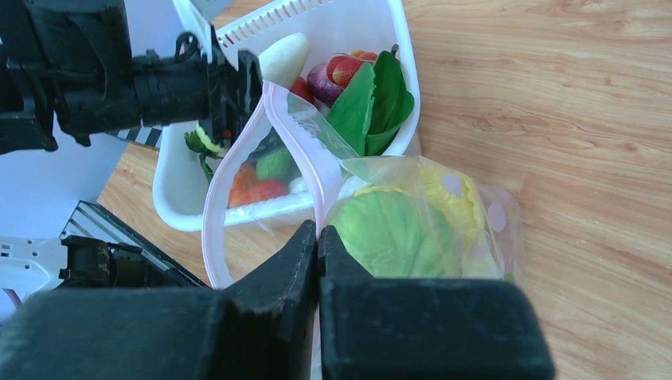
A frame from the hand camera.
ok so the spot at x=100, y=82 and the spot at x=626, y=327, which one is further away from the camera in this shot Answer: spot at x=626, y=327
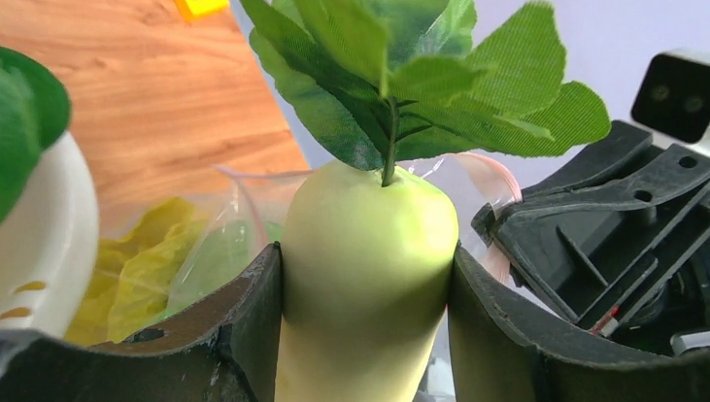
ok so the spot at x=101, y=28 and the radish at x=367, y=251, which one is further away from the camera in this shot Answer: spot at x=101, y=28
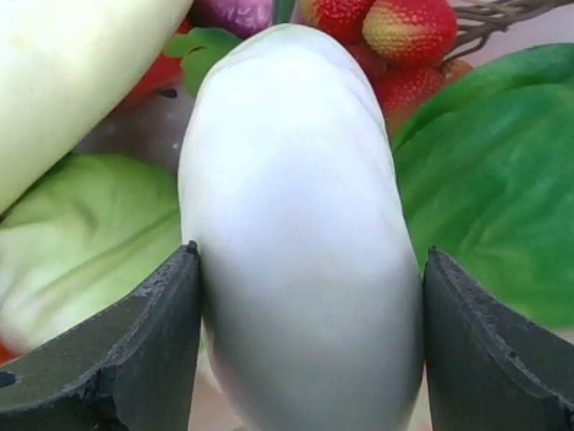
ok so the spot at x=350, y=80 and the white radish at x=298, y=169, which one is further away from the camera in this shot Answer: spot at x=350, y=80
